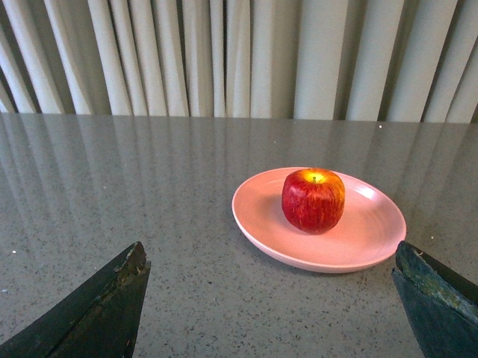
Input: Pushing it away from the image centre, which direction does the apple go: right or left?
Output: right
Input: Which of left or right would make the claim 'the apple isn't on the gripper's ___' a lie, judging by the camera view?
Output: right
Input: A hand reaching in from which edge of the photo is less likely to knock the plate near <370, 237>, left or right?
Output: left
